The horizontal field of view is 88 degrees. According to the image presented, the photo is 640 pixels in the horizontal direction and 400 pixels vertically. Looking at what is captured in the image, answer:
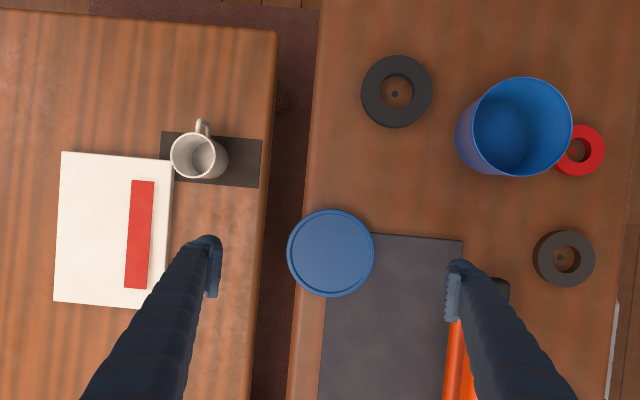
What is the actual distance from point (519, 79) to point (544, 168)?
9.6 cm

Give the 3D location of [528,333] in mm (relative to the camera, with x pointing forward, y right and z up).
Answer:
(147, 92, -59)

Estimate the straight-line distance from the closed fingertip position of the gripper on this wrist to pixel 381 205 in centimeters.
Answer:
14.4

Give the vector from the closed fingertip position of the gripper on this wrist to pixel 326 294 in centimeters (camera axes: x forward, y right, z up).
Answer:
(11.1, -0.2, -5.0)

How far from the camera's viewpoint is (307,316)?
417 millimetres

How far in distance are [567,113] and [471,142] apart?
3.97 inches

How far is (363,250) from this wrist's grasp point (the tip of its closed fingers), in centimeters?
11.8

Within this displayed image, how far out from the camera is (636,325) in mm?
1184

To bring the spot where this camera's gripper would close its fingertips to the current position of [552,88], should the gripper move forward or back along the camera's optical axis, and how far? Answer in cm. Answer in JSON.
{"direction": "forward", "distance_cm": 4.7}

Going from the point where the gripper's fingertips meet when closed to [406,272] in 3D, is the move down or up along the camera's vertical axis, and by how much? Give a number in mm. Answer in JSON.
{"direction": "down", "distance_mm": 24}

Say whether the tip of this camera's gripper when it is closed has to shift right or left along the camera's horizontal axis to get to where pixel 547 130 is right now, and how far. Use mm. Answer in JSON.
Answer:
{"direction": "right", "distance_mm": 245}

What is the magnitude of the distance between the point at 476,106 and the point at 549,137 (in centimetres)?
10.1

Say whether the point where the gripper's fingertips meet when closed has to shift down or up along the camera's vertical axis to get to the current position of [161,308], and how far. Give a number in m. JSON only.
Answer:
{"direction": "up", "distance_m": 0.019}

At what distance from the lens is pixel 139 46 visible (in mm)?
750

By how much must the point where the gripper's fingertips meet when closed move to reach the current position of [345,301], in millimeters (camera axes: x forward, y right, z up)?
(113, 21, -60)

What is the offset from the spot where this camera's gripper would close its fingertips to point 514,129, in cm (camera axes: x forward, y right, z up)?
(10.7, 22.4, 14.9)

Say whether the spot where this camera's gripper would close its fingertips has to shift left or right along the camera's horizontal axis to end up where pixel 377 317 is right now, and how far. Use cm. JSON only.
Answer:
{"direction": "right", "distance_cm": 6.0}

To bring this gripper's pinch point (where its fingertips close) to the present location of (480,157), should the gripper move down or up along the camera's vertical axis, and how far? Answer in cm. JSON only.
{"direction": "up", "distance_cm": 10.9}

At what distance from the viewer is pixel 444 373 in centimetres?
41.0

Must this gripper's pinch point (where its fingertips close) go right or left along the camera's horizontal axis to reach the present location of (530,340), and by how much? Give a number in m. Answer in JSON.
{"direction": "right", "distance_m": 0.078}
